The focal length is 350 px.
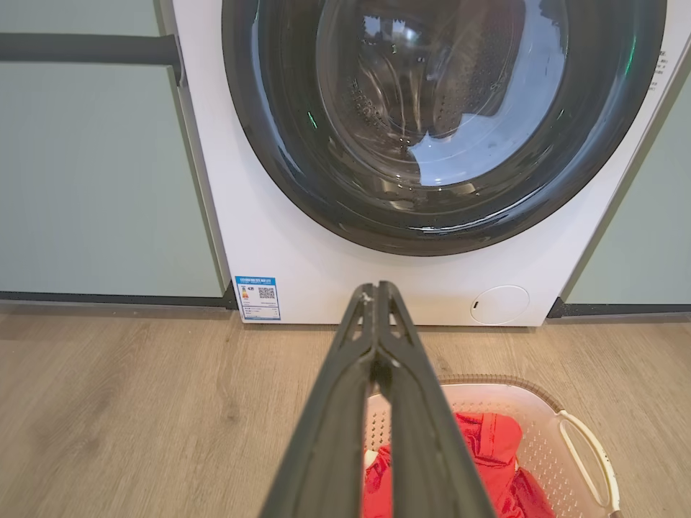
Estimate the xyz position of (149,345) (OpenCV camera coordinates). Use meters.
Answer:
(-0.362, 0.161, 0.696)

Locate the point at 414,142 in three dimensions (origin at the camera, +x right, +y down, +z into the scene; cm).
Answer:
(9.6, -16.3, 48.2)

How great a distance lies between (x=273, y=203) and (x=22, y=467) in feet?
1.685

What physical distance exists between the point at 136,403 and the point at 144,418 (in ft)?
0.114

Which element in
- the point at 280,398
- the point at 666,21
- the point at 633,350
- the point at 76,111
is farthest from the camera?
the point at 633,350

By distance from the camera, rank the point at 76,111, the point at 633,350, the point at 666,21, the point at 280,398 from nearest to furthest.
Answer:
the point at 666,21 < the point at 76,111 < the point at 280,398 < the point at 633,350

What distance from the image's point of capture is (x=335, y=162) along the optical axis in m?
0.473

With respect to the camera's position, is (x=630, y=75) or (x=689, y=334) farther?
(x=689, y=334)

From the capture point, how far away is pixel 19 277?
0.647m

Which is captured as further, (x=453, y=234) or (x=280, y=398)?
(x=280, y=398)

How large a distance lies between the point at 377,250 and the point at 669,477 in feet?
1.916

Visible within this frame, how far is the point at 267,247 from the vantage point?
57.7 centimetres

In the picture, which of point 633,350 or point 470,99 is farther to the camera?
point 633,350

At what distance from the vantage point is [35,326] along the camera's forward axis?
732 mm

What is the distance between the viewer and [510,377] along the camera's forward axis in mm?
446

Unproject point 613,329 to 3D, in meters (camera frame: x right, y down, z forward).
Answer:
(0.601, 0.161, 0.728)

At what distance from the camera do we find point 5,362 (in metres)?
0.667

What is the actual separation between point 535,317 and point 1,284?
989 millimetres

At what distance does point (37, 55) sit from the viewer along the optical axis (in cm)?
42.0

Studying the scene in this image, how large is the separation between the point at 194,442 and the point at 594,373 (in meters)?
0.716

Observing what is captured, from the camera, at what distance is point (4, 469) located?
1.718 feet

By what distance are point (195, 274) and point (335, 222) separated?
0.936 feet

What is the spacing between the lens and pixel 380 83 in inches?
17.39
